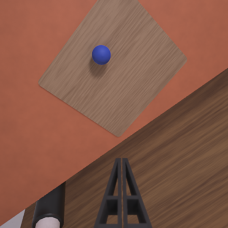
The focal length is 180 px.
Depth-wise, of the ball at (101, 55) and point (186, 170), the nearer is the ball at (101, 55).
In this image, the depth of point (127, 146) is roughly 953 mm.
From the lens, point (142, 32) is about 403 mm away.
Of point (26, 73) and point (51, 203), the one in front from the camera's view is point (26, 73).
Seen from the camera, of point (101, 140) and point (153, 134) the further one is point (153, 134).
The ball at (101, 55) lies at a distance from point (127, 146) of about 661 mm.
